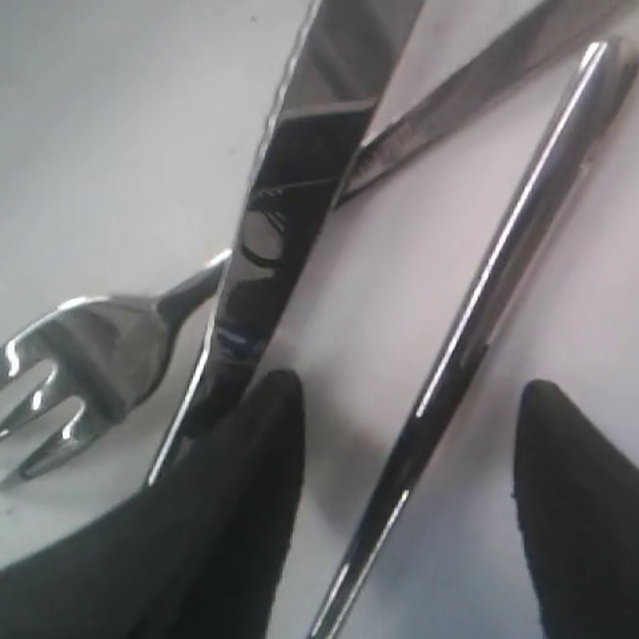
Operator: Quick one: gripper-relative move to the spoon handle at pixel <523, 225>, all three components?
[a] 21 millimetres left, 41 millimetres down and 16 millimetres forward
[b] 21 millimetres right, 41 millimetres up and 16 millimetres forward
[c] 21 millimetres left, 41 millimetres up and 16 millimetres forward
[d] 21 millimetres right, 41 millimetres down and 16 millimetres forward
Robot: b
